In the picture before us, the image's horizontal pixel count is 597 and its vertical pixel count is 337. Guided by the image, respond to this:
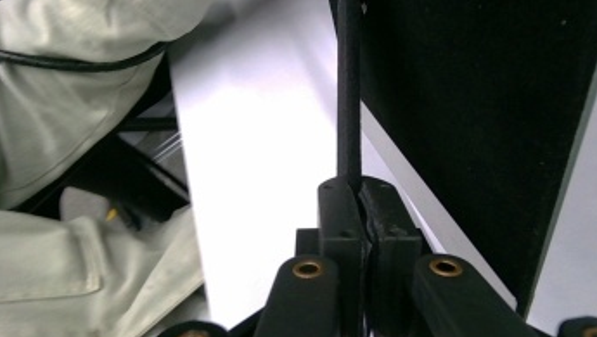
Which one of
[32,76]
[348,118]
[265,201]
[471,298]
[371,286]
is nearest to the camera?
[471,298]

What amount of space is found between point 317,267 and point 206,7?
30.0cm

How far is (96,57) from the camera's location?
341mm

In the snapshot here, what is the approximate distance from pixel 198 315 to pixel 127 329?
0.159ft

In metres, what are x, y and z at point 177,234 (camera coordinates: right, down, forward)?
(-0.114, 0.062, 0.361)

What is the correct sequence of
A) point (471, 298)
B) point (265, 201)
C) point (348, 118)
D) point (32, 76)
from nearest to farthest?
point (471, 298) < point (348, 118) < point (265, 201) < point (32, 76)

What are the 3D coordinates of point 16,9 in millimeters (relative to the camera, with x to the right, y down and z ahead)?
(-236, -134, 334)

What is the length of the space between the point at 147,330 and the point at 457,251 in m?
0.221

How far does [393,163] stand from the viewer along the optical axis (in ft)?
0.708

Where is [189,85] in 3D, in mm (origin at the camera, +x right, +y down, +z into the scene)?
(-102, -78, 362)

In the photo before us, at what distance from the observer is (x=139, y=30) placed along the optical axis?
319 mm

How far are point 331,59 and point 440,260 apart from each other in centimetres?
22.7

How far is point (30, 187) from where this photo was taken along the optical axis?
418mm

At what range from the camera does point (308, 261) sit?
0.072 m

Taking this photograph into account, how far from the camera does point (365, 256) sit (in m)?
0.079

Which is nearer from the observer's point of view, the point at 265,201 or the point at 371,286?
the point at 371,286

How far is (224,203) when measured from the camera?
0.909 feet

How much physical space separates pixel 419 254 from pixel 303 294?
2.8cm

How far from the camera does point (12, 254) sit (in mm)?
296

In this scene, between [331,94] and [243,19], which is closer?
[331,94]

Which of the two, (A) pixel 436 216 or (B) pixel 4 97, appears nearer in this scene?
(A) pixel 436 216

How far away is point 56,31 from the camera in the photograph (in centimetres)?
32.6

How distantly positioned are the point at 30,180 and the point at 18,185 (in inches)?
0.53
